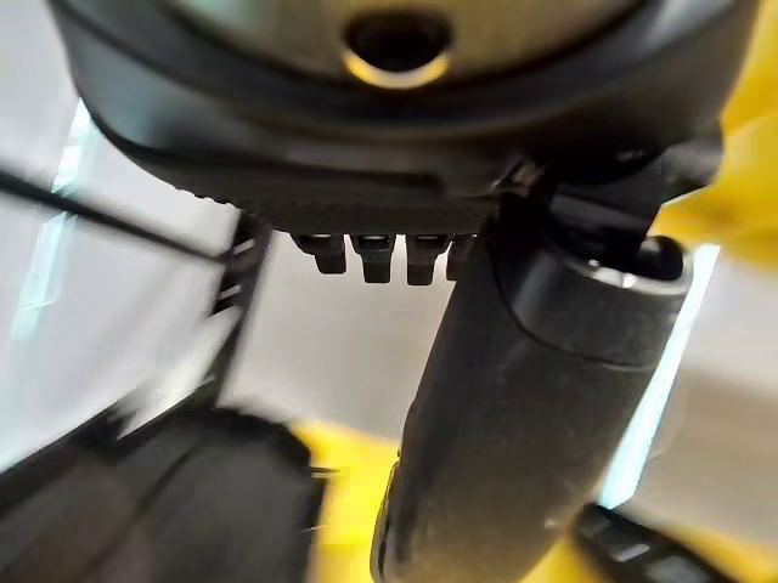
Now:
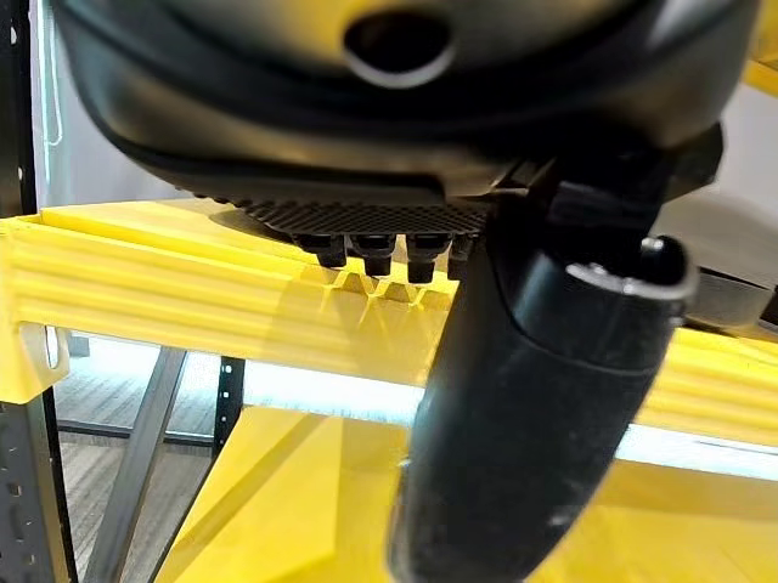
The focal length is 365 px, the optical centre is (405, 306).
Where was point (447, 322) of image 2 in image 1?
on the gripper
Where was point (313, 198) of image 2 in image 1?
on the gripper
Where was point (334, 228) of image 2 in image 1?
on the gripper
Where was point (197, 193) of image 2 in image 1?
on the gripper
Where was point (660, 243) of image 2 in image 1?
on the gripper
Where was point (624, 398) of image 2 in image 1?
on the gripper
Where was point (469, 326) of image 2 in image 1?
on the gripper
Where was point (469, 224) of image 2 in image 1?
on the gripper
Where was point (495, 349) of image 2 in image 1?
on the gripper
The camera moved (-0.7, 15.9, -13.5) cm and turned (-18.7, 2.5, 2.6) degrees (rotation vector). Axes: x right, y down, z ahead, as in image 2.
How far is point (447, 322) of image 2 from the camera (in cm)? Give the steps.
Same point in image 1: it moves with the camera, so can't triangulate
Depth: about 7.8 cm
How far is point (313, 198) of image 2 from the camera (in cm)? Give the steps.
Same point in image 1: it moves with the camera, so can't triangulate
Depth: about 6.3 cm
